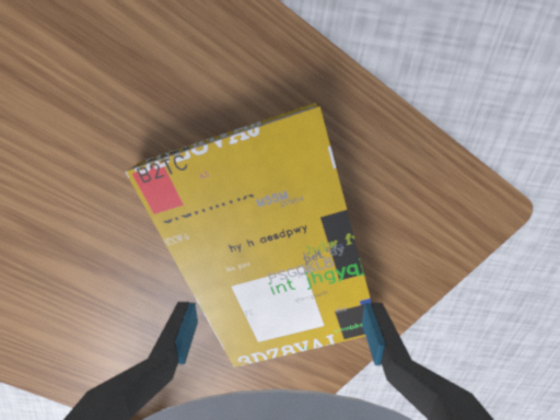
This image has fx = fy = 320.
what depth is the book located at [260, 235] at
~22.1 cm
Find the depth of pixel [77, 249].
~25.0 cm
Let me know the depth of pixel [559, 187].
~23.1 cm
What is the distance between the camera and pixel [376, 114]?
~20.8 cm
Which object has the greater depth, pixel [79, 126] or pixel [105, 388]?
Pixel [79, 126]
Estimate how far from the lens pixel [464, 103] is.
~20.6 cm
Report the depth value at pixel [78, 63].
~19.4 cm
